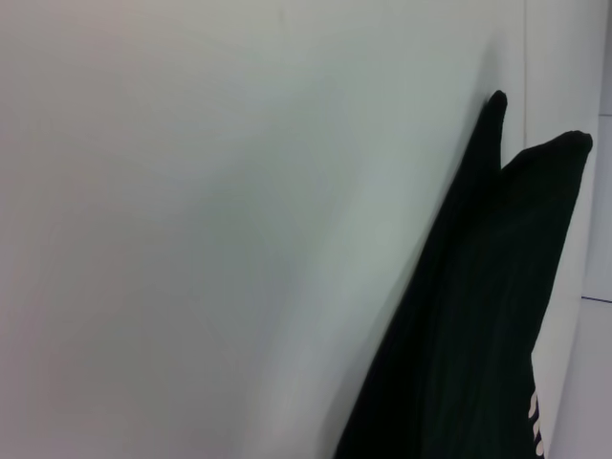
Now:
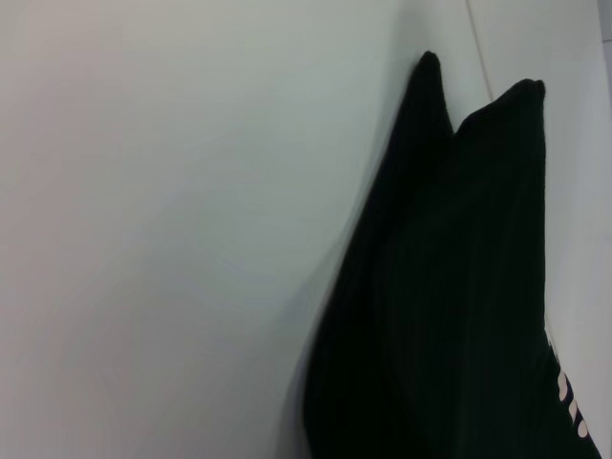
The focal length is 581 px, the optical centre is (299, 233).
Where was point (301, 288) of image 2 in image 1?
[397, 258]
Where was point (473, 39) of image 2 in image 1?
[522, 89]
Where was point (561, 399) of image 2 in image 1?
[529, 416]
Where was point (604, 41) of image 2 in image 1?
[601, 115]
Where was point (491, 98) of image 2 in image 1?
[523, 142]
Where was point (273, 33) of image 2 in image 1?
[420, 54]
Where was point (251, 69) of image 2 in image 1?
[404, 77]
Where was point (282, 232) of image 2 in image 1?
[396, 210]
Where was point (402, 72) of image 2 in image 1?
[478, 104]
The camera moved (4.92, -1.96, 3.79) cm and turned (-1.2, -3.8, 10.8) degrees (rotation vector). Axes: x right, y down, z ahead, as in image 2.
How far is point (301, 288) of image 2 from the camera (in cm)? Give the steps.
Match in image 1: (397, 258)
Lens distortion: small
With the camera's turn undone = (397, 258) rotated by (1.2, 3.8, -10.8) degrees = (439, 223)
Parallax in x = 439 - 301 = 138 px
Pixels from centre = 439 - 299 = 140 px
Depth = (focal length · move right - pixels from centre · move ahead) / parallax = (581 · 4.92 - 140 · 3.79) / 138 = (2858.52 - 530.6) / 138 = 2327.92 / 138 = 16.9 cm
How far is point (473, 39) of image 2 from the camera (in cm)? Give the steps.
Match in image 1: (522, 89)
Lens distortion: small
With the camera's turn undone = (522, 89) rotated by (1.2, 3.8, -10.8) degrees = (535, 28)
Parallax in x = 535 - 473 = 62 px
Pixels from centre = 535 - 299 = 236 px
Depth = (focal length · move right - pixels from centre · move ahead) / parallax = (581 · 4.92 - 236 · 3.79) / 62 = (2858.52 - 894.44) / 62 = 1964.08 / 62 = 31.7 cm
